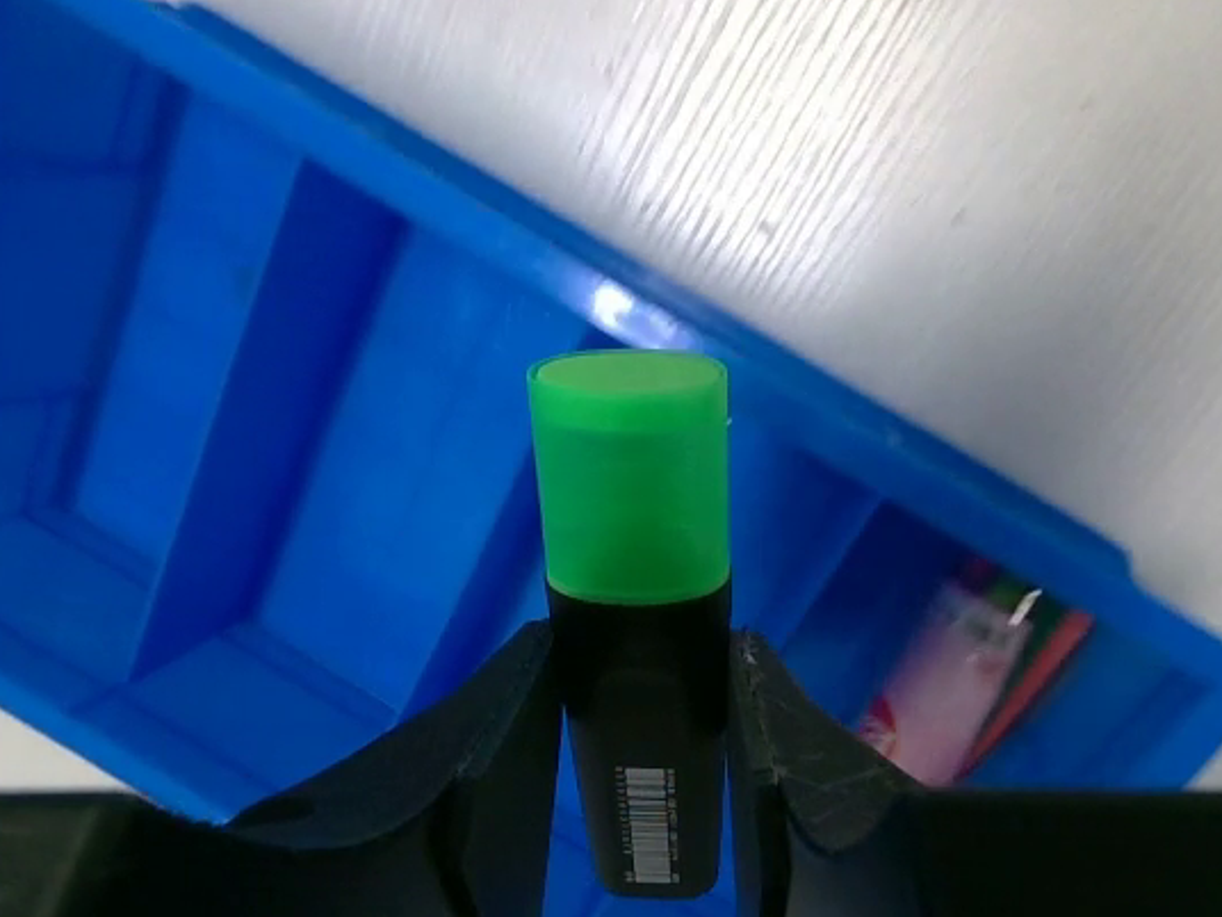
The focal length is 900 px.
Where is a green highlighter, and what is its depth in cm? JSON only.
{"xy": [632, 439], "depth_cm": 11.4}
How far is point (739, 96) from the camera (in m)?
0.25
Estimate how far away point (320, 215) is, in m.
0.25
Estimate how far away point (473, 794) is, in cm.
8.2
